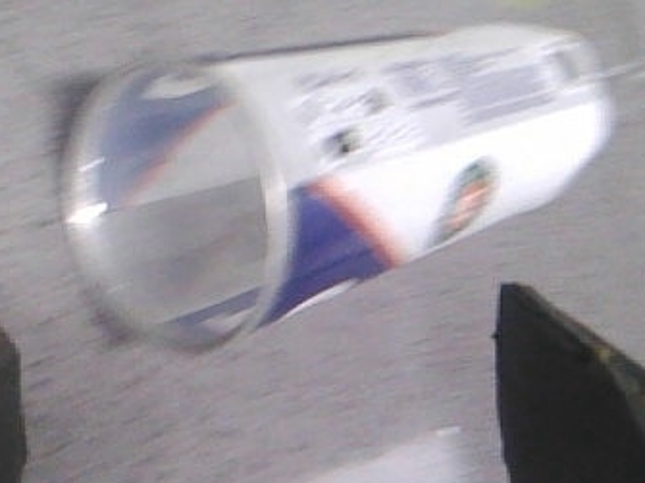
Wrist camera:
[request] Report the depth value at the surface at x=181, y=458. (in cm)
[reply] 26.9 cm
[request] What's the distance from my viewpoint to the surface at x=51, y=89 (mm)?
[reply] 265 mm
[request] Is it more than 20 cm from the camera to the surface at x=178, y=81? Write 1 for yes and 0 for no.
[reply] 1
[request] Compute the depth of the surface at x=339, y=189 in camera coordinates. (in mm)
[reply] 225 mm
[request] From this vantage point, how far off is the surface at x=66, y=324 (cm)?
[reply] 25.1 cm
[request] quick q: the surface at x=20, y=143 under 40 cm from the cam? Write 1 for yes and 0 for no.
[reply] 1
